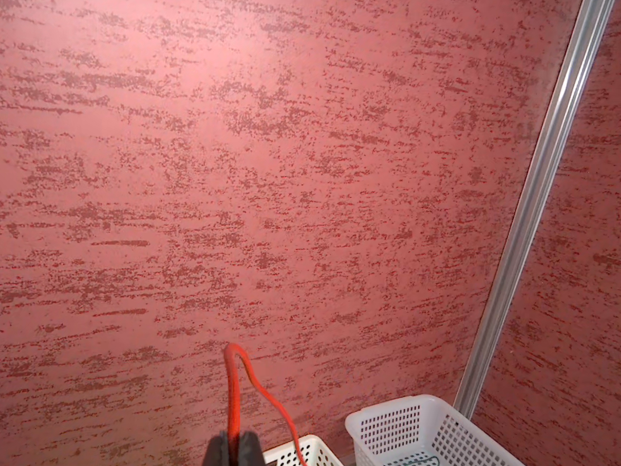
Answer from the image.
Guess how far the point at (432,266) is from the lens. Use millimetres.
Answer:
759 mm
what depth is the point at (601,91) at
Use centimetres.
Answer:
80.9 cm
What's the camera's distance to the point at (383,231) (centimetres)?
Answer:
64.2 cm
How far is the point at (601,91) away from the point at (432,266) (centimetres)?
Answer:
42.9 cm
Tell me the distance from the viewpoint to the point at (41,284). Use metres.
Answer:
0.342 m
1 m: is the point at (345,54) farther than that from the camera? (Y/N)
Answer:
N
